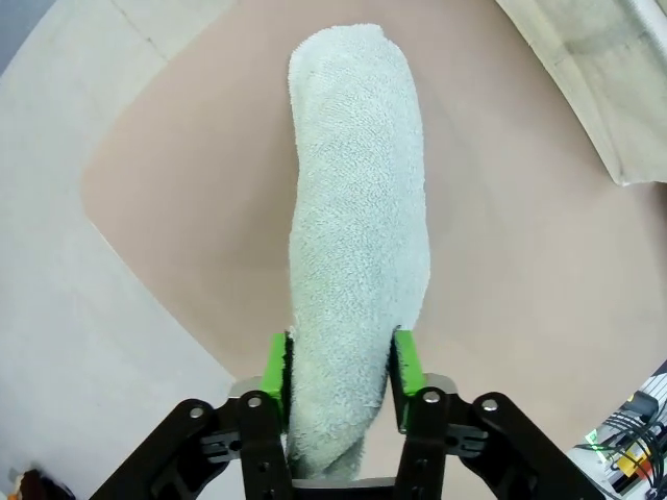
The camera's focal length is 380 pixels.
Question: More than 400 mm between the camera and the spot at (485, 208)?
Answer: No

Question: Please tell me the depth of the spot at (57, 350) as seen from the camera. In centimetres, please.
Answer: 130.1 cm from the camera.

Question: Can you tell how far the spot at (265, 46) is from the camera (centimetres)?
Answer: It's 24.9 cm away.

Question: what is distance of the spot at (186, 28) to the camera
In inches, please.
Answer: It's 39.3 in away.

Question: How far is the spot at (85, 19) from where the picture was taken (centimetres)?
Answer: It's 96.4 cm away.

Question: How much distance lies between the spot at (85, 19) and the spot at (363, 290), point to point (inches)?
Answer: Just about 58.8 in.

